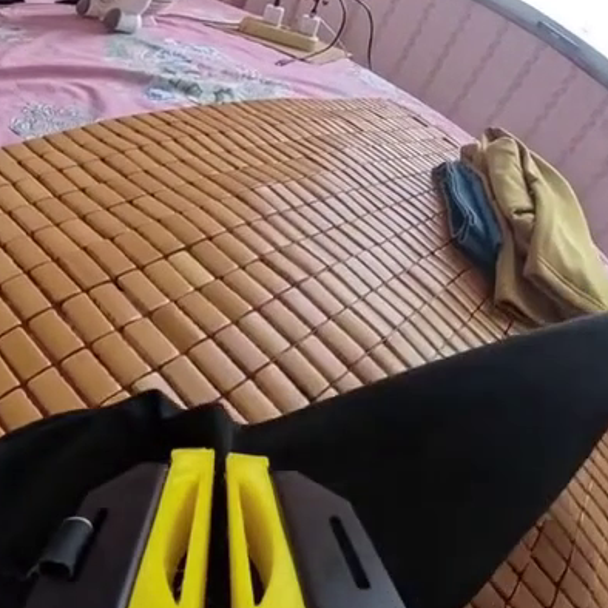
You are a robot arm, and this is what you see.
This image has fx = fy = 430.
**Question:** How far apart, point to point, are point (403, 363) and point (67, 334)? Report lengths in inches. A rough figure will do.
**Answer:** 11

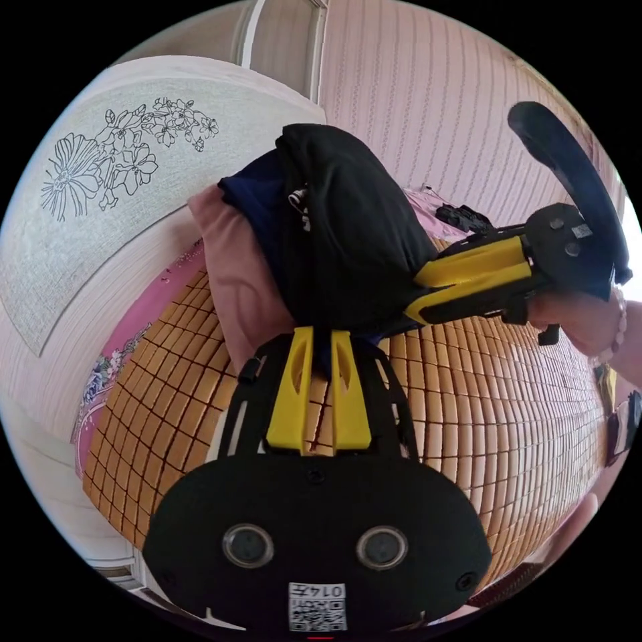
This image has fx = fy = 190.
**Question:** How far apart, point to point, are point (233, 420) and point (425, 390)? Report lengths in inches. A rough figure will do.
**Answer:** 9

